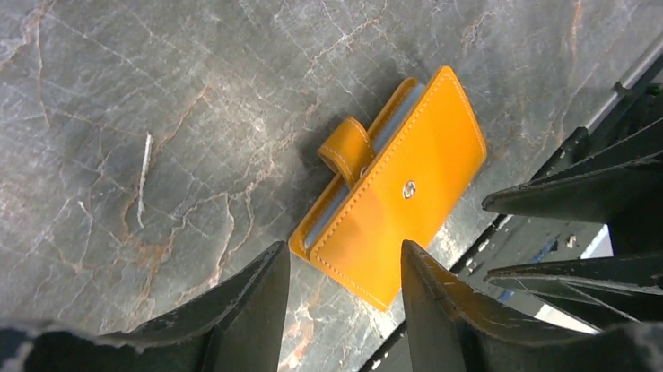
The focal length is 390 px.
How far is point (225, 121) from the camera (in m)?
0.150
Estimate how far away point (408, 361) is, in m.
0.253
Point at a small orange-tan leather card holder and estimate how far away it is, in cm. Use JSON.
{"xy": [405, 164], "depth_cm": 17.1}
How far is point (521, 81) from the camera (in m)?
0.248
